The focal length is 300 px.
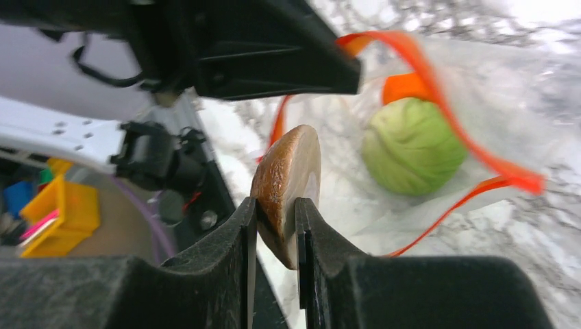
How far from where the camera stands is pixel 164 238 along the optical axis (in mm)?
502

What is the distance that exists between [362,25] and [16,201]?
2.601 meters

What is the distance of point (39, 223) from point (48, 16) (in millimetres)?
640

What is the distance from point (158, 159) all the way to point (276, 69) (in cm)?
30.8

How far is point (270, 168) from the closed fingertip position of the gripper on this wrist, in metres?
0.020

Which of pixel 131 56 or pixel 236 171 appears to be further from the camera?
pixel 236 171

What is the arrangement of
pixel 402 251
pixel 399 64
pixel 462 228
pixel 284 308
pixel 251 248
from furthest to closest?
pixel 399 64 > pixel 284 308 > pixel 402 251 > pixel 462 228 > pixel 251 248

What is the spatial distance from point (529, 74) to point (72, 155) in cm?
53.5

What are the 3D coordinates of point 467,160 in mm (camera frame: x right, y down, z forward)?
(188, -7, 317)

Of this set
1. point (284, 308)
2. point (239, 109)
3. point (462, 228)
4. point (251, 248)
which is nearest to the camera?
point (251, 248)

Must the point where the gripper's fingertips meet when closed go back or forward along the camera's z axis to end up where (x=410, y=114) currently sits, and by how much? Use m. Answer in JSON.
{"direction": "forward", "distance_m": 0.125}

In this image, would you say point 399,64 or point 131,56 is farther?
point 399,64

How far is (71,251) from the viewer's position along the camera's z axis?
620mm

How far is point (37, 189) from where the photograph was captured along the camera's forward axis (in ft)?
6.942

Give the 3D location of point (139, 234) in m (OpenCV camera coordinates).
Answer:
(-0.282, 0.124, 0.543)

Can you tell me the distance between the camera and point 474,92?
1.103 feet

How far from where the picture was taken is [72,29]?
5.68 inches

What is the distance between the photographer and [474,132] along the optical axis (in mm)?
323

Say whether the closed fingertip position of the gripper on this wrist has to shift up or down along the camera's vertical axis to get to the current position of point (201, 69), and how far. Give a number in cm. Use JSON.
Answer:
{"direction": "up", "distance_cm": 6.5}

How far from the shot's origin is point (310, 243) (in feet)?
0.296

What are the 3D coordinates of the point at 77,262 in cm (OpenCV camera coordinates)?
(-2.5, 1.1, 3.3)

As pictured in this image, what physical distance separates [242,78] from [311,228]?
93 mm

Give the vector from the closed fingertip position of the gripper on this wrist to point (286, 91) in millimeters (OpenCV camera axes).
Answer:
(4, -57, 4)

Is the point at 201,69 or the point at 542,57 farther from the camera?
the point at 542,57

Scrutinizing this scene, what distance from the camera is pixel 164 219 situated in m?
0.522

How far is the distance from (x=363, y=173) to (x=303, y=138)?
234 mm

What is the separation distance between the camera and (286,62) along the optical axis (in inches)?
5.67
